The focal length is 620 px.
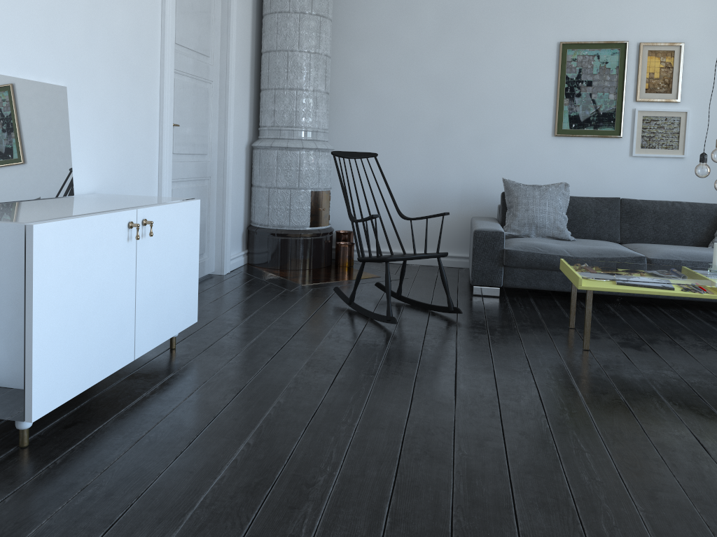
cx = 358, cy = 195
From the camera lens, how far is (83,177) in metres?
3.01

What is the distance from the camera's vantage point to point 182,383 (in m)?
2.57

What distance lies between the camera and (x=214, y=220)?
189 inches

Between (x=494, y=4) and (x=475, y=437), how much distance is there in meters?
4.19

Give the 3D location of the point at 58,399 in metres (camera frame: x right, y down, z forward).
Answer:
(-0.98, 0.67, 2.01)

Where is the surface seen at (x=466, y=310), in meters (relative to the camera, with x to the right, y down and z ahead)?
(0.70, 0.75, 4.02)

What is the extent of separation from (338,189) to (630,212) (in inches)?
98.6

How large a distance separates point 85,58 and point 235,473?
6.87 feet

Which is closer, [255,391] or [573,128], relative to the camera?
[255,391]

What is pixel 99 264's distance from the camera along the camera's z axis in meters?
2.20

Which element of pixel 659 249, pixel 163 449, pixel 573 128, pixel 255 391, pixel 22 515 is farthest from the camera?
pixel 573 128

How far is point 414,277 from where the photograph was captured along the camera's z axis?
504 centimetres

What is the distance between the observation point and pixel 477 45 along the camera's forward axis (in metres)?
5.46

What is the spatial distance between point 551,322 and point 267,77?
300cm

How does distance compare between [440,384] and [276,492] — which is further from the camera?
[440,384]

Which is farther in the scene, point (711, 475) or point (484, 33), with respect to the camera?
point (484, 33)

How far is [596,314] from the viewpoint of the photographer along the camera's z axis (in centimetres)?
404

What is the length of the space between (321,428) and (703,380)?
6.07 feet

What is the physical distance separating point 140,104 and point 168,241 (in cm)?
114

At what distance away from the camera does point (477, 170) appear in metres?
5.52

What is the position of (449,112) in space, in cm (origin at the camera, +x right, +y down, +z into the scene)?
(82, -74, 553)

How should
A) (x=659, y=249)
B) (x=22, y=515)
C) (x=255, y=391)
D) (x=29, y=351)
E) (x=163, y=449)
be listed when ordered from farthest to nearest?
1. (x=659, y=249)
2. (x=255, y=391)
3. (x=163, y=449)
4. (x=29, y=351)
5. (x=22, y=515)

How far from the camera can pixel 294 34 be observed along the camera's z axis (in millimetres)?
5092
